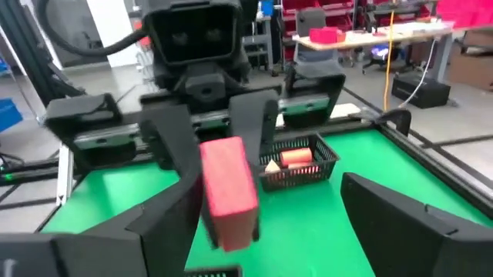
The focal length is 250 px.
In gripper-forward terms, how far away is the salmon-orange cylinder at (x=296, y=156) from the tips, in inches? 14.4 inches
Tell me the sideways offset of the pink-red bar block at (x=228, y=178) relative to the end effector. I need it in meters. left by 0.019 meters
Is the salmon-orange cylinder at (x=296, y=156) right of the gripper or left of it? right
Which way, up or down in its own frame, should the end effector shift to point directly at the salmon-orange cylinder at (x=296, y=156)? down
